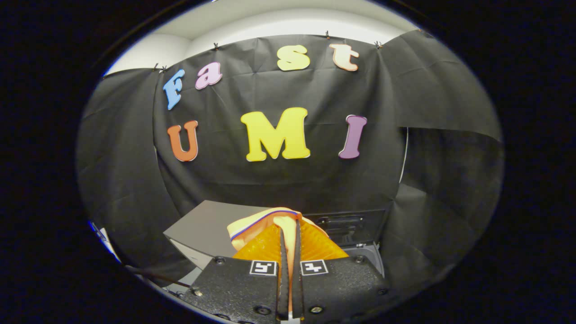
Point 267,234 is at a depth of 4.4 inches.
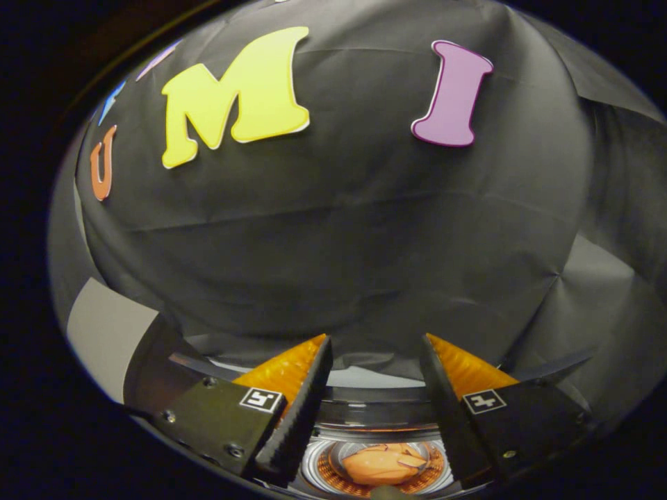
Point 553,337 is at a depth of 12.4 inches.
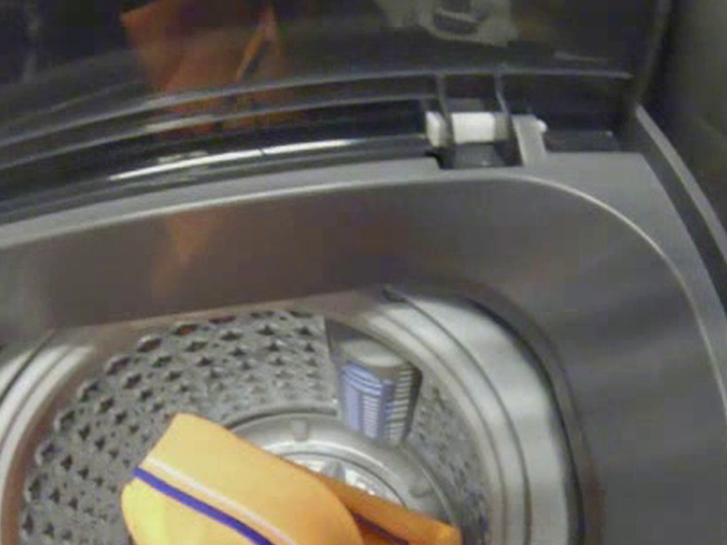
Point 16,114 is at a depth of 7.3 inches.
